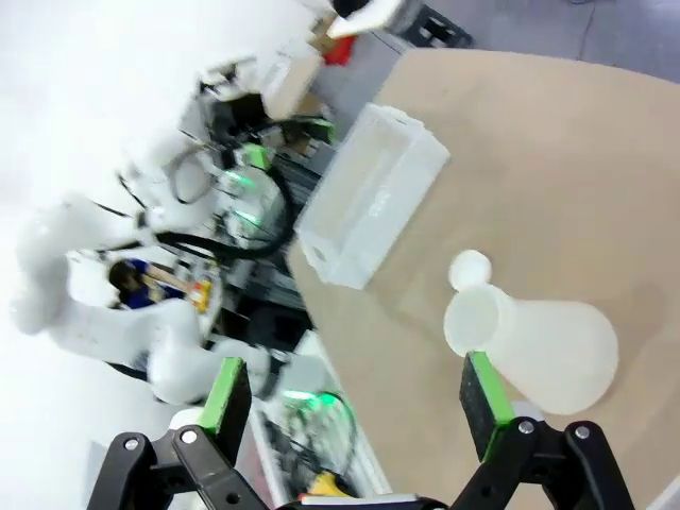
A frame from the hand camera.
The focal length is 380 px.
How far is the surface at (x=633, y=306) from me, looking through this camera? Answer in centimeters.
Somewhere near 27.0 cm.

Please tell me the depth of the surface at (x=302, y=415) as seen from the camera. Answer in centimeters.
Estimated at 84.4 cm.

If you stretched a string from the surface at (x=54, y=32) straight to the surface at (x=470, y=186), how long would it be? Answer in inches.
It comes to 167.7 in.

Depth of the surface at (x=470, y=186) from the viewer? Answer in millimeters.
Around 500 mm.

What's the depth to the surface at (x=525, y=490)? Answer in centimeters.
It's roughly 28.9 cm from the lens.

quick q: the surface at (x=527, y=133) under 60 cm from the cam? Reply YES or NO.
YES

